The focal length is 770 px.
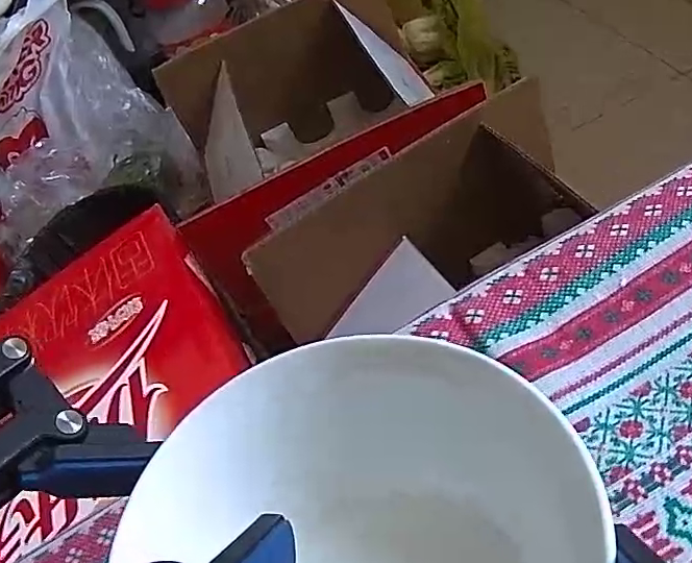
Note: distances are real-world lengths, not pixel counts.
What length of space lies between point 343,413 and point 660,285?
0.410 feet

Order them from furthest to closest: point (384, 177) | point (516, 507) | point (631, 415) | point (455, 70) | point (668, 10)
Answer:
point (668, 10)
point (455, 70)
point (384, 177)
point (631, 415)
point (516, 507)

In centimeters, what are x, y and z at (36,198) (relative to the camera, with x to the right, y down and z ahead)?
(-43.5, -12.2, 103.1)

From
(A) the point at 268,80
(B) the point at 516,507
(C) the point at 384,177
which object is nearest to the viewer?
(B) the point at 516,507

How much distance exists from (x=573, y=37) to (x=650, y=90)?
0.201 m

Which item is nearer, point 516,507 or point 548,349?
point 516,507

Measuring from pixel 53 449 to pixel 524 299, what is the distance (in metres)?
0.152

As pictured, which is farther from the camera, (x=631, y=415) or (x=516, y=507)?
(x=631, y=415)

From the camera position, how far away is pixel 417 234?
68.0 cm

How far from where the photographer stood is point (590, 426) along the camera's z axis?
21.0cm

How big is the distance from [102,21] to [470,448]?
3.903 ft

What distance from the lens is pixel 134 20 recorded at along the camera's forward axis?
129.0 cm

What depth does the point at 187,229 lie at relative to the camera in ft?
2.175

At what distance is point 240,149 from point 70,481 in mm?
640

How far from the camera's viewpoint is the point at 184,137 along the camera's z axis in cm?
101.9

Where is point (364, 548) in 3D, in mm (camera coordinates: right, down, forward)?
(3, 56, 156)

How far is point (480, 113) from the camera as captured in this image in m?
0.638

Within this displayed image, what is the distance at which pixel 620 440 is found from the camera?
0.204 meters

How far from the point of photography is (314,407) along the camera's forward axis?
0.539 ft

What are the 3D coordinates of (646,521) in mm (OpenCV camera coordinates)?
(79, 63, 187)

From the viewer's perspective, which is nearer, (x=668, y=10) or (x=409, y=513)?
(x=409, y=513)

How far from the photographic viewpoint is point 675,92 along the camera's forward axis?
1.099 meters

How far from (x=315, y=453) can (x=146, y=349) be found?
35.5 cm
